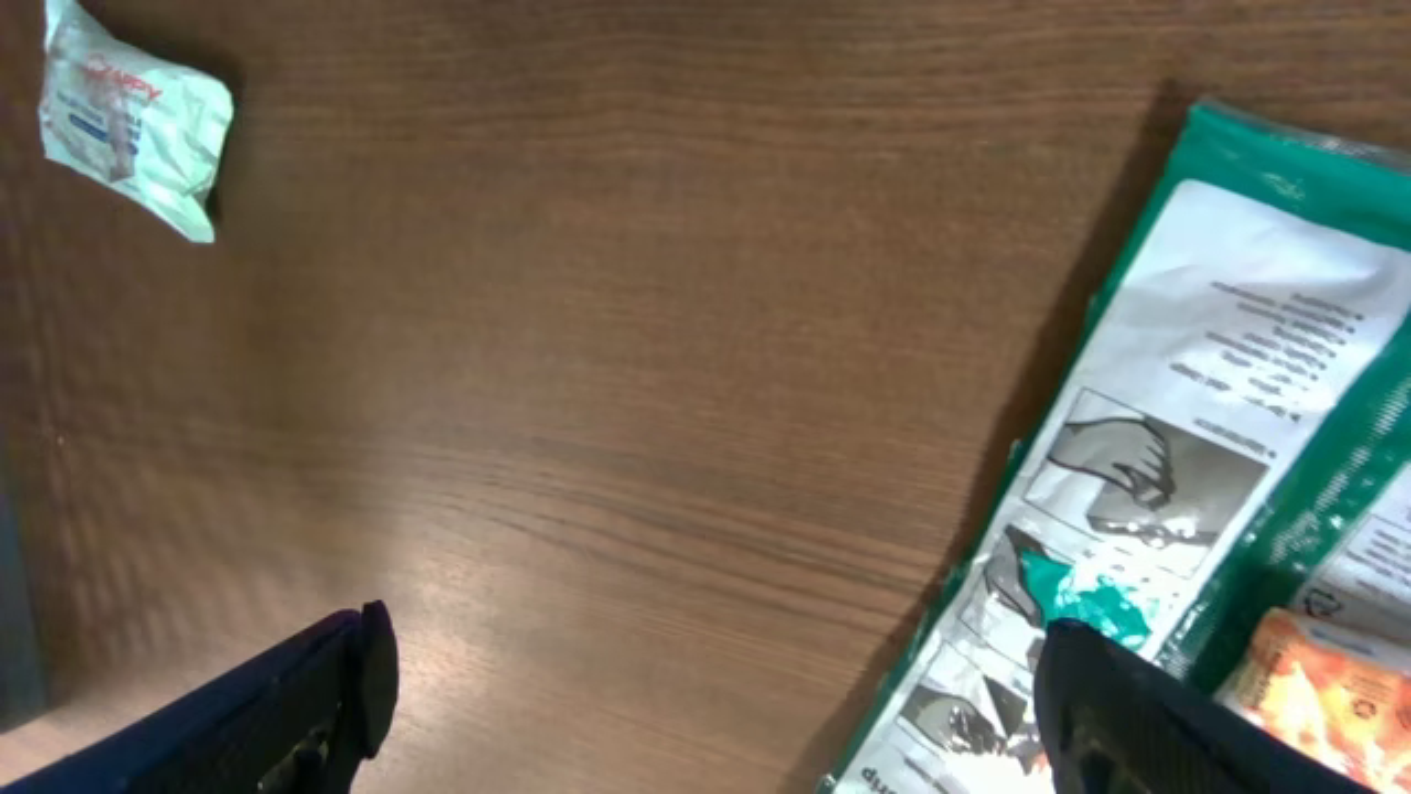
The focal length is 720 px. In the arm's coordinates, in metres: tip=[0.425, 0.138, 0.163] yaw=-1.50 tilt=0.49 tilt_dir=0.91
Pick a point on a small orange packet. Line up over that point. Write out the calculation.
Small orange packet: at (1319, 682)
Where the gripper would land: (881, 446)
Gap right in the image: about 0.118 m
Gap up in the image: about -0.049 m
Image right, in the arm's axes = (cos(yaw), sin(yaw)) = (cos(-1.50), sin(-1.50)) = (0.071, -0.997)
Image up, in the arm's axes = (-sin(yaw), cos(yaw)) = (0.997, 0.071)
Move = gap right * image right + gap up * image up = 0.118 * (0.071, -0.997) + (-0.049) * (0.997, 0.071) = (-0.040, -0.121) m
Goal = tip + move = (0.425, 0.138) + (-0.040, -0.121) = (0.385, 0.017) m
Length of the move = sqrt((-0.040)^2 + (-0.121)^2) = 0.127 m
Lined up already (within 0.02 m)? 0.127 >= 0.02, so no
